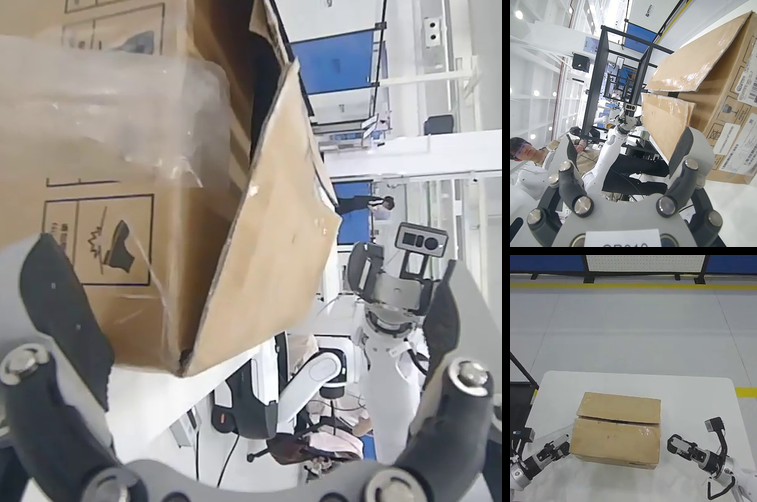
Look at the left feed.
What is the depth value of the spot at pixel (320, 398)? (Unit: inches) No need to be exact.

86 in

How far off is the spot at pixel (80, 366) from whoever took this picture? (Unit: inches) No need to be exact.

4 in

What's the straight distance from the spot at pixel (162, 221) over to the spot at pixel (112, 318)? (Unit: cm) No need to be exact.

4 cm

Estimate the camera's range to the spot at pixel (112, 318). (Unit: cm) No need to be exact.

14 cm

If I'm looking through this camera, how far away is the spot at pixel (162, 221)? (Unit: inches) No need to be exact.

5 in

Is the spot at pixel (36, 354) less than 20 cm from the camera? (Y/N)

Y

